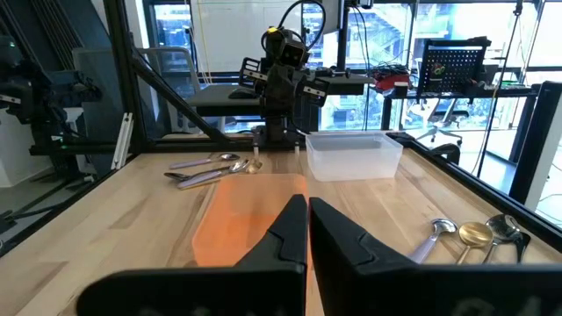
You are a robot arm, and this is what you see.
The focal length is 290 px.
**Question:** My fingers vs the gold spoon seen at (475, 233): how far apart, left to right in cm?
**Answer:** The off-center distance of the gold spoon seen at (475, 233) from the gripper centerline is 24.8 centimetres right.

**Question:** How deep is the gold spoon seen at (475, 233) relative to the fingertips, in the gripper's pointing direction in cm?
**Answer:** In the pointing direction, the distance still to close between the jaws and the gold spoon seen at (475, 233) is 23.1 centimetres.

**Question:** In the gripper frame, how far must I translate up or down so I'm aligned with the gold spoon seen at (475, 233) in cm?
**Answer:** The gripper's vertical error to the gold spoon seen at (475, 233), expressed in its own frame, is 17.8 centimetres down.

